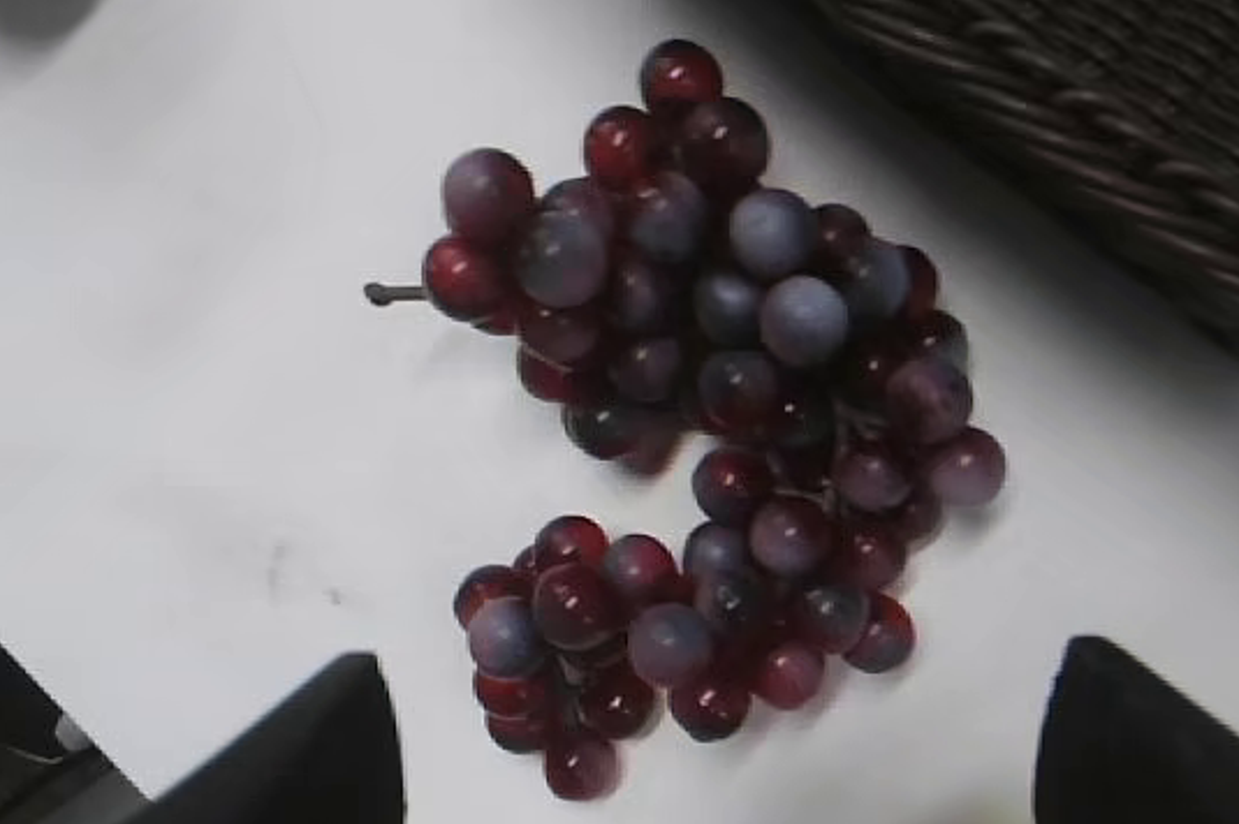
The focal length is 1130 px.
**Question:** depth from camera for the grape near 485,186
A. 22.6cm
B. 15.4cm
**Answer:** A

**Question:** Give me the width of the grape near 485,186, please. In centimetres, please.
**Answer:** 1.9cm.

